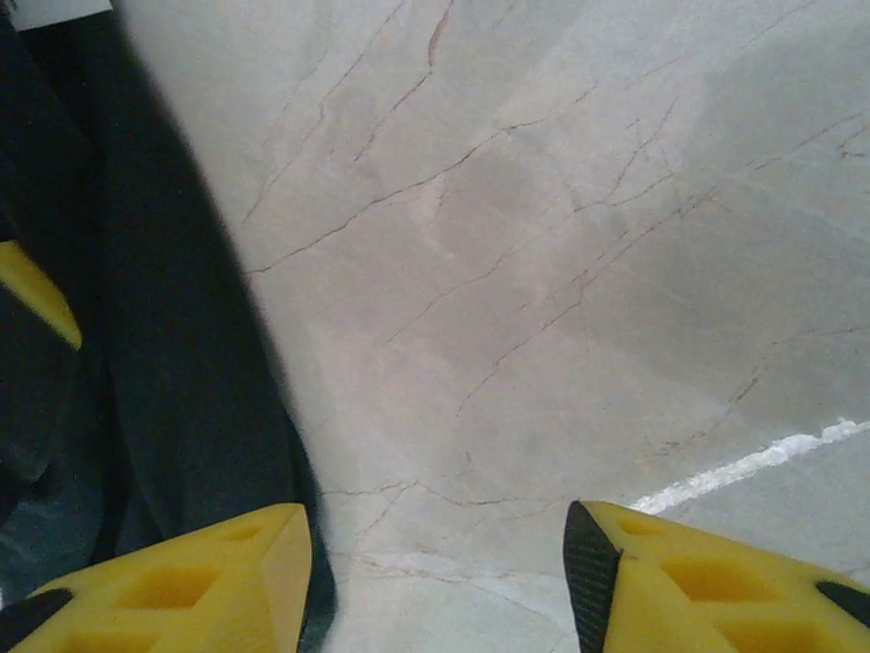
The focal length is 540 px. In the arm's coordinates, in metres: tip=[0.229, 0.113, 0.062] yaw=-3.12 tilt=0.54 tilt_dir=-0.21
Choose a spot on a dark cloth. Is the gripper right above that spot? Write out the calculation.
Dark cloth: at (185, 442)
Going straight down, the gripper lands at: (543, 402)
Gap right in the picture ~ -0.122 m
Gap up in the picture ~ -0.035 m
Picture right, in the arm's axes = (cos(yaw), sin(yaw)) = (cos(-3.12), sin(-3.12)) = (-1.000, -0.022)
Picture up, in the arm's axes = (-sin(yaw), cos(yaw)) = (0.022, -1.000)
Move = gap right * picture right + gap up * picture up = -0.122 * (-1.000, -0.022) + (-0.035) * (0.022, -1.000) = (0.121, 0.038) m
Goal = tip + move = (0.229, 0.113) + (0.121, 0.038) = (0.350, 0.151) m
Distance to move = sqrt(0.121**2 + 0.038**2) = 0.127 m
Lined up (within 0.02 m)? 0.127 >= 0.02, so no
